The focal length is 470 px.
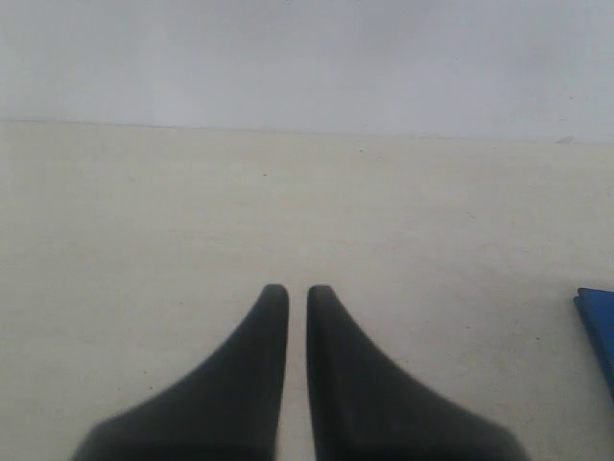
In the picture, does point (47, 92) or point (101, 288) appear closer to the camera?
point (101, 288)

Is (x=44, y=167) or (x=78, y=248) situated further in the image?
(x=44, y=167)

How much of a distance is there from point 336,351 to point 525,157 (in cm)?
60.5

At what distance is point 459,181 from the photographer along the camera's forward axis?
55.1 cm

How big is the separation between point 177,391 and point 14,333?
34.2 cm

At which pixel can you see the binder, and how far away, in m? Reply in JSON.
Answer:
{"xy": [601, 332], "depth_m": 0.348}

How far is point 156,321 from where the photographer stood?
0.36 meters

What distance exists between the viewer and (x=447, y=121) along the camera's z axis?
63.1cm

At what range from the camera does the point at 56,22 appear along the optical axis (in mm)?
564

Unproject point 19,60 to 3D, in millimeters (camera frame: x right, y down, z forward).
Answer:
(-357, -185, 596)

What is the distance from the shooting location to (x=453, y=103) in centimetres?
61.6

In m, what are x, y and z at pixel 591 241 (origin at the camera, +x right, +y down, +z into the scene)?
(0.277, 0.031, 0.462)

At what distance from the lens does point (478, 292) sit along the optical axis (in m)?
0.40

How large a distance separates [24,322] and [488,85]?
55.6cm

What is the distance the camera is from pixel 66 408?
11.62 inches

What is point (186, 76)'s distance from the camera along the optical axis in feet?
1.98

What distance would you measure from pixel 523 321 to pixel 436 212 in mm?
153
